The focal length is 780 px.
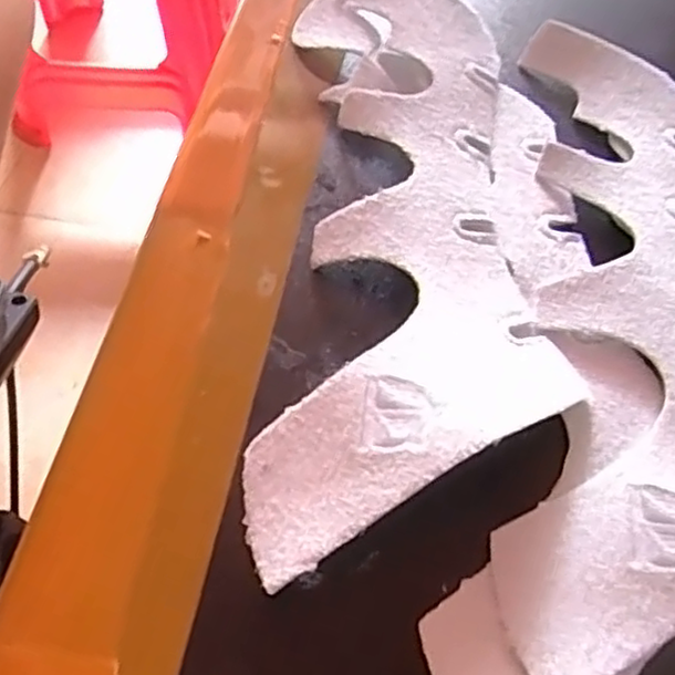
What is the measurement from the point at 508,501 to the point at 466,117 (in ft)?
0.432

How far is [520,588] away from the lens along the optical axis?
0.176 metres

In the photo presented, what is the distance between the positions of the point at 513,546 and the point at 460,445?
2.7 cm

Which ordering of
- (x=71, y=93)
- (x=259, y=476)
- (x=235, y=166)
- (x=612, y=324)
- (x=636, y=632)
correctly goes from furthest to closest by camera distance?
(x=71, y=93) → (x=235, y=166) → (x=612, y=324) → (x=259, y=476) → (x=636, y=632)

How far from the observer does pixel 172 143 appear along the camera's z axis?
133.4cm

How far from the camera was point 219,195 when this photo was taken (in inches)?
9.67

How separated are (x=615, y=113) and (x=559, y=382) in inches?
4.59

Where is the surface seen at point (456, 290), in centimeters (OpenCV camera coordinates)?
(3.2, -1.3, 21.4)

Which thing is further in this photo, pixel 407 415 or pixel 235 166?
pixel 235 166

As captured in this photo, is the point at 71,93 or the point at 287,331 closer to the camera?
the point at 287,331

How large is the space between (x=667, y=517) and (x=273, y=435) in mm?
94

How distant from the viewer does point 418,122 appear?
0.823ft

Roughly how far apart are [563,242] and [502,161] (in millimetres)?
36

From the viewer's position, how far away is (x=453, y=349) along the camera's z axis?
7.84 inches

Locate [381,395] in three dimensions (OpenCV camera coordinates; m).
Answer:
(0.011, 0.014, 0.189)

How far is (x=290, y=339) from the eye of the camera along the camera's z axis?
8.54 inches

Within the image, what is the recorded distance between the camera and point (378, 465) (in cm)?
17.9

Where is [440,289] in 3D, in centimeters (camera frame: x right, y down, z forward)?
(2.8, -1.3, 21.3)

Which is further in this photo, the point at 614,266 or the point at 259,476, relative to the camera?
the point at 614,266

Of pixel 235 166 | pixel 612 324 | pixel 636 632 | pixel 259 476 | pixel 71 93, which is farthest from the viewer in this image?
pixel 71 93

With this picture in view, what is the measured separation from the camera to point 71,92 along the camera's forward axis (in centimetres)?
129.6

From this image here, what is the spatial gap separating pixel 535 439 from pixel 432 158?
98 millimetres

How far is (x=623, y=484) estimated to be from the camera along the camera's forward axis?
0.187 m
